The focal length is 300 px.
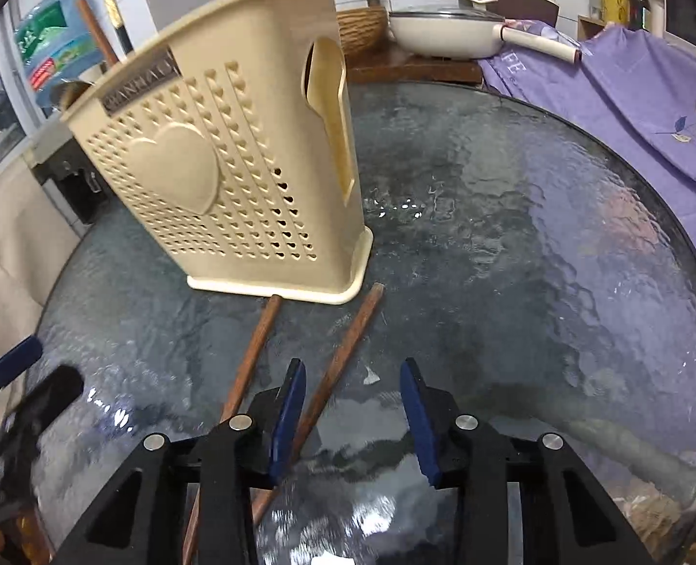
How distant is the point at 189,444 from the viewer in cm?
7.1

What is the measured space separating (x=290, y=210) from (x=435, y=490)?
139 mm

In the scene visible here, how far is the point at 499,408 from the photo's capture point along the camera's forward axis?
0.121 m

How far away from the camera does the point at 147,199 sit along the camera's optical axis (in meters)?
0.131

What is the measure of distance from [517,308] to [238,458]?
156mm

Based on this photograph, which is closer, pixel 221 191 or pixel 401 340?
pixel 221 191

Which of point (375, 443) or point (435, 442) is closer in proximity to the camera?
point (435, 442)

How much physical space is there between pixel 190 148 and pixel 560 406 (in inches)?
8.09

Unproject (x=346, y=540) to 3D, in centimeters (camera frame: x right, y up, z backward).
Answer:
(-0.1, -11.5, -9.6)

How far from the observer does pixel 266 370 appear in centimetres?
15.6

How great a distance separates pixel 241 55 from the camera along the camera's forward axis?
6.5 centimetres

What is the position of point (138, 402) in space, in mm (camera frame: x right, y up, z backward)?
(-143, -81, -154)

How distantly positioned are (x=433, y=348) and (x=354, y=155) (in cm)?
10.9

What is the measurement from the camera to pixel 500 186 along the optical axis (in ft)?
0.708

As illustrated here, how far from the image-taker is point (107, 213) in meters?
0.358

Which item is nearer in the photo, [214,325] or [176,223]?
[176,223]

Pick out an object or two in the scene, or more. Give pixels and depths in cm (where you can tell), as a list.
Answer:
- round dark glass table (521,266)
- white pan (443,31)
- cream perforated utensil holder (236,180): 11.1 cm
- purple floral cloth (643,121)

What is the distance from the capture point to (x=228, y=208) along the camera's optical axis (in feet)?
0.418
